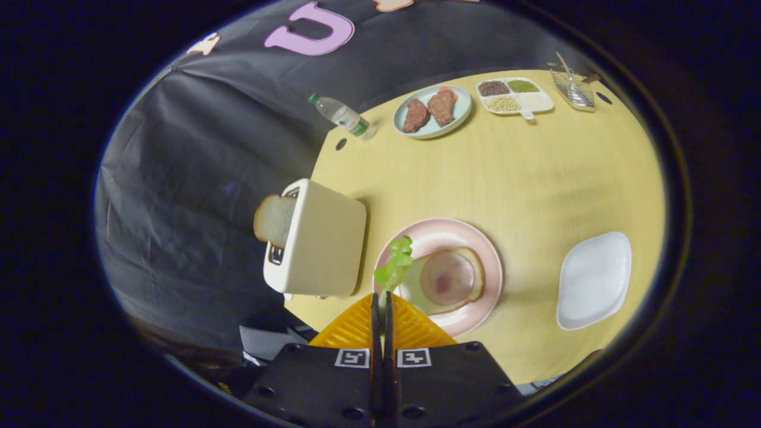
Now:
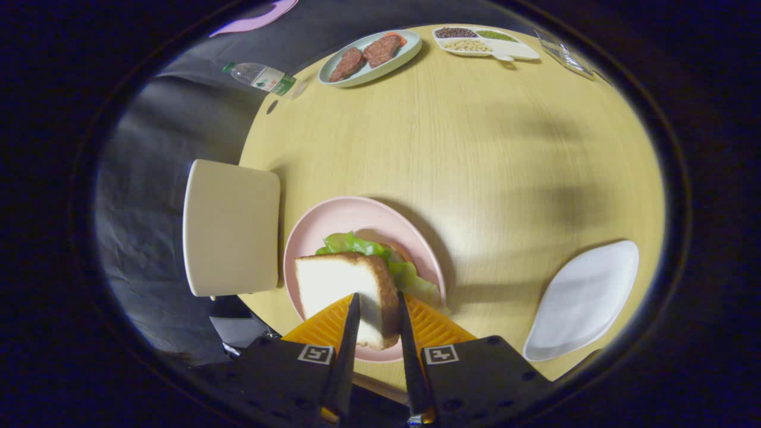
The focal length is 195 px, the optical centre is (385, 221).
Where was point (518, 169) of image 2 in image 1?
[539, 201]
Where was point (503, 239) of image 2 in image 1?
[533, 245]
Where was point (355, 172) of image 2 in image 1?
[434, 205]
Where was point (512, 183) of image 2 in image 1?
[536, 210]
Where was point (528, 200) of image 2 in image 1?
[546, 219]
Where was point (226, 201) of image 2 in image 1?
[327, 216]
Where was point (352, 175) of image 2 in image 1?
[431, 207]
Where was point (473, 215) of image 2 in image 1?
[513, 231]
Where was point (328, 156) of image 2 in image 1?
[410, 192]
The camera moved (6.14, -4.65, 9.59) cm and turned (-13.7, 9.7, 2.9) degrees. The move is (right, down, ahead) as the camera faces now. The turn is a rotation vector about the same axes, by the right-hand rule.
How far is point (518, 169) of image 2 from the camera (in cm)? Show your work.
In image 1: (539, 201)
Lens distortion: too large to triangulate
Estimated depth ~ 14.7 cm
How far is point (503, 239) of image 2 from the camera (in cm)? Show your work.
In image 1: (533, 245)
Lens distortion: too large to triangulate
Estimated depth ~ 15.5 cm
